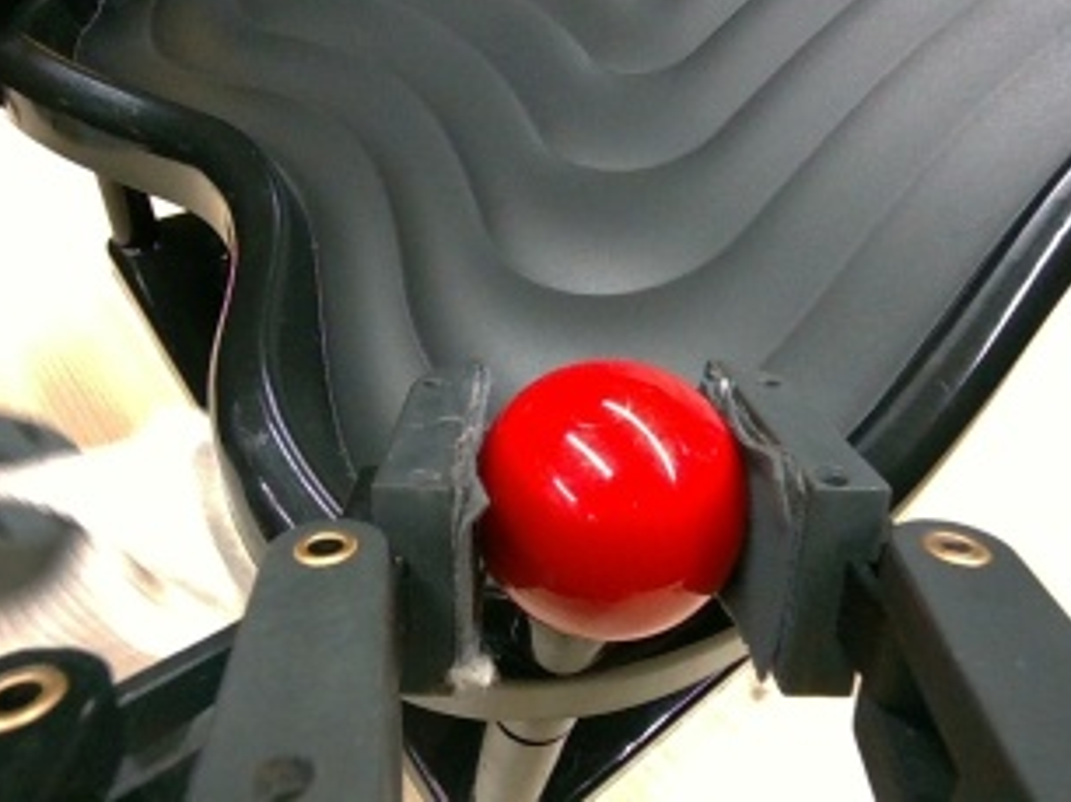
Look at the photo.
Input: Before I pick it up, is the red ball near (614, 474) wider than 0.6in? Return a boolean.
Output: true
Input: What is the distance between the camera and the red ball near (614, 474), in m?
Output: Roughly 0.082m.
